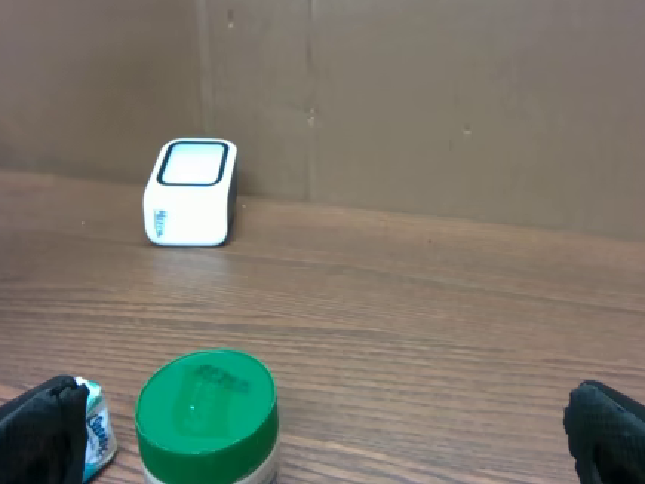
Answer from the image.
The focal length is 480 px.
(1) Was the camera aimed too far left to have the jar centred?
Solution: no
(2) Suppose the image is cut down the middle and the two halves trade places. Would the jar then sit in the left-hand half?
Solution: no
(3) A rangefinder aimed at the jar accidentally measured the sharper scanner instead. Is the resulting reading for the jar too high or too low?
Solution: too high
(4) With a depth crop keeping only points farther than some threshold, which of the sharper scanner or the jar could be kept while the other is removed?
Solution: the sharper scanner
